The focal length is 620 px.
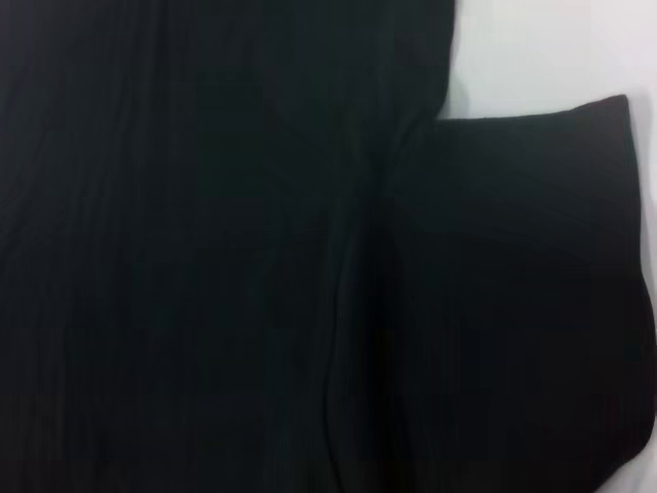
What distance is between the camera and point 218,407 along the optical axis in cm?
29.7

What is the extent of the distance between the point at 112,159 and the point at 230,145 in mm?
112

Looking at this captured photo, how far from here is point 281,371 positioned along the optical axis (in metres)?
0.281

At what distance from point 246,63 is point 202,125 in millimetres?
45

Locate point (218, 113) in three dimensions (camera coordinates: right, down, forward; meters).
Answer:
(-0.069, -0.080, 0.369)

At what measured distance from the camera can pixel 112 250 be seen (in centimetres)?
38.7

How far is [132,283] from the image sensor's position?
0.365 m

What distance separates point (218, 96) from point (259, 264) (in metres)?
0.122

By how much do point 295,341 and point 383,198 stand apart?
0.250 ft

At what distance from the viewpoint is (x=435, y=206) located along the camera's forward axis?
265mm

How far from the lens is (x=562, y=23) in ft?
0.834

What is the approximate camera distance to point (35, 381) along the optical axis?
1.284 feet

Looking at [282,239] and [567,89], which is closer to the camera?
[567,89]

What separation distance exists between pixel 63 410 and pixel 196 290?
116 millimetres

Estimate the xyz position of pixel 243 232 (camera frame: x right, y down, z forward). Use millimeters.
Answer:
(-47, -8, 324)

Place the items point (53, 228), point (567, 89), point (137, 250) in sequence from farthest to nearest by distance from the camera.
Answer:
point (53, 228) → point (137, 250) → point (567, 89)

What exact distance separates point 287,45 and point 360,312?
168mm

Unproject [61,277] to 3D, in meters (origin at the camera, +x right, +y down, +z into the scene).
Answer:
(-0.179, 0.019, 0.410)

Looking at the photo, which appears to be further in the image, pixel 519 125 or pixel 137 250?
pixel 137 250

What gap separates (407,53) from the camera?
297 millimetres

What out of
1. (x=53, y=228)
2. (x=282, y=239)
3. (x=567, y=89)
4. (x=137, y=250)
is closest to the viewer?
(x=567, y=89)

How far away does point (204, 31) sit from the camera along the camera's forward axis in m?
0.403

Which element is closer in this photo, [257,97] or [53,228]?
[257,97]
